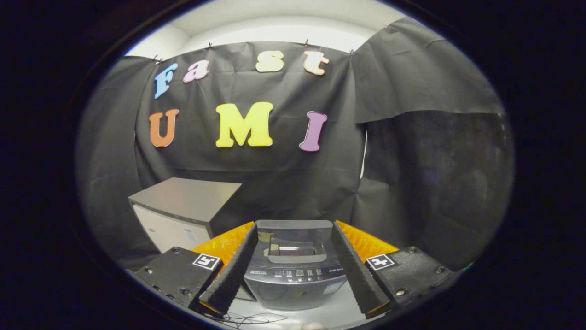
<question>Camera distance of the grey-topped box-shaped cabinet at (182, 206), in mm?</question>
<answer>Depth: 312 millimetres.</answer>
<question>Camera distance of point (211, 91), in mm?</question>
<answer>Depth: 740 millimetres.</answer>
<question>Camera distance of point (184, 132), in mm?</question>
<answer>Depth: 761 millimetres.</answer>
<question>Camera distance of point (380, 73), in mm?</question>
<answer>Depth: 537 millimetres.</answer>
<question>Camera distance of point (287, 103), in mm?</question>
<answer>Depth: 841 millimetres.</answer>
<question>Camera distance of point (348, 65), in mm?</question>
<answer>Depth: 799 millimetres.</answer>
